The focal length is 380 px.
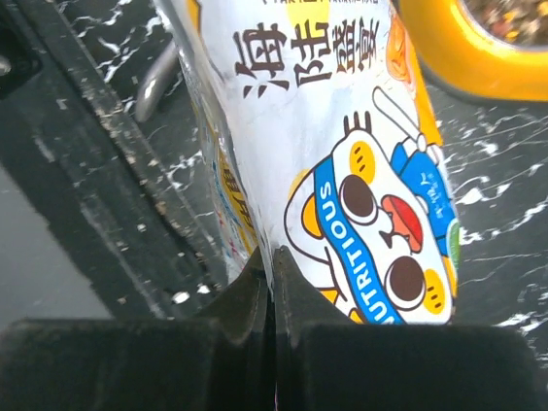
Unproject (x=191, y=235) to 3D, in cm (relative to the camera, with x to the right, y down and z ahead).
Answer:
(-8.9, 3.3, 41.6)

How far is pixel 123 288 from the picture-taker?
435 mm

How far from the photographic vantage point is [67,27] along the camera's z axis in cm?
37.2

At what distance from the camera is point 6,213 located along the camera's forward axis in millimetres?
427

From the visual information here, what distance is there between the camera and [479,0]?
314 millimetres

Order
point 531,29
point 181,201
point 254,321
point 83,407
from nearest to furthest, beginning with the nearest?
point 83,407
point 254,321
point 531,29
point 181,201

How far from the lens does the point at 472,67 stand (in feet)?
1.045

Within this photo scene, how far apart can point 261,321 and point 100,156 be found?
14.96 inches

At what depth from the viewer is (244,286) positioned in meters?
0.100

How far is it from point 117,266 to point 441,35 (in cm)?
39.8

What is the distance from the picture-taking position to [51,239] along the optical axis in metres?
0.429

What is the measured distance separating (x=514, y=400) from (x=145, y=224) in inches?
16.52

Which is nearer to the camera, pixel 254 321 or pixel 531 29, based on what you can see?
pixel 254 321

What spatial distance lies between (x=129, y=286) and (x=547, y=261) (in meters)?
0.446

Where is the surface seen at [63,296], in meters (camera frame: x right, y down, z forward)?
(-0.248, 0.107, 0.446)

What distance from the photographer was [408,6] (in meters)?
0.326

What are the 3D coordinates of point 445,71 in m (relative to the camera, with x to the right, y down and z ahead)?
(0.154, -0.120, 0.337)

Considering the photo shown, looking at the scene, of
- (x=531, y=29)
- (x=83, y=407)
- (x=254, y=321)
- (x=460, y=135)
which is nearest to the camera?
(x=83, y=407)

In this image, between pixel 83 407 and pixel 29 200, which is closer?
pixel 83 407

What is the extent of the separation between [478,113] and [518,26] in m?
0.076

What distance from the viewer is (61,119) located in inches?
15.63

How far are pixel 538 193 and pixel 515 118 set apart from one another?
0.079 metres
